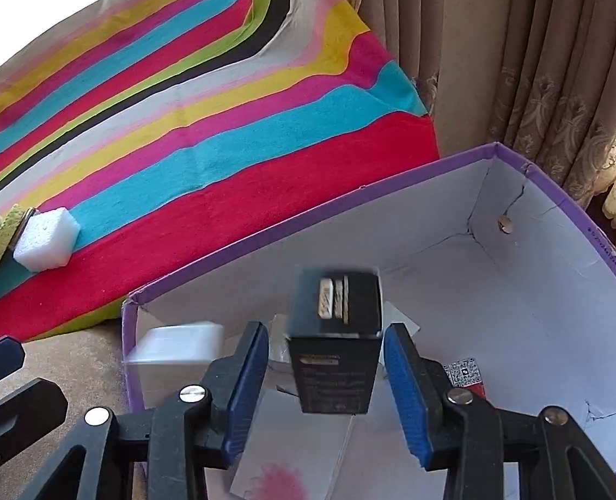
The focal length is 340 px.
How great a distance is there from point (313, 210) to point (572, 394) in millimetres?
271

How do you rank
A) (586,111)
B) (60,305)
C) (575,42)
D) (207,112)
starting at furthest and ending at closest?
1. (586,111)
2. (575,42)
3. (207,112)
4. (60,305)

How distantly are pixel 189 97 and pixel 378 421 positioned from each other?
0.386 metres

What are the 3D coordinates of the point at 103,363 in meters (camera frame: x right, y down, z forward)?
(-0.134, 0.074, 0.180)

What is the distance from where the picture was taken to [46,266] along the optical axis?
0.226 m

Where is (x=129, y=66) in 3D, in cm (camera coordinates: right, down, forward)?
(-30.8, -30.8, 45.0)

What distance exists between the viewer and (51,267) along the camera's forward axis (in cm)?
22.8

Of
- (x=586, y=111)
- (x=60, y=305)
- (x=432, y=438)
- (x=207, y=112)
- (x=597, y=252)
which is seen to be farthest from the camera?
(x=586, y=111)

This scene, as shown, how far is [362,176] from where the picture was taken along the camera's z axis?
9.21 inches

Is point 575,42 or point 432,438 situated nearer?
point 432,438

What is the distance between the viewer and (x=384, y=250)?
28.1 cm

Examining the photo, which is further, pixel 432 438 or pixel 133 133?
pixel 133 133

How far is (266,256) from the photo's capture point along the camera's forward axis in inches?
8.91

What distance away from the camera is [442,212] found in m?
0.274

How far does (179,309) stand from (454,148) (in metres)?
0.902

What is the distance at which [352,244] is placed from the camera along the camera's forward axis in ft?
0.838

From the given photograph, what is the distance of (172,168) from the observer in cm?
27.5

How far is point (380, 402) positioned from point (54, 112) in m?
0.667

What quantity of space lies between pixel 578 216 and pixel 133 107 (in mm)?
497

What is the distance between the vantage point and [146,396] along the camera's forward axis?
172 mm

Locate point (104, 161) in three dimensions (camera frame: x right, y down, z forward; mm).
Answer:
(-224, -95, 310)

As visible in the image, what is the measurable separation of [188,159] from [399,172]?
0.592 feet

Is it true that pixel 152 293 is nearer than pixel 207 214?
Yes
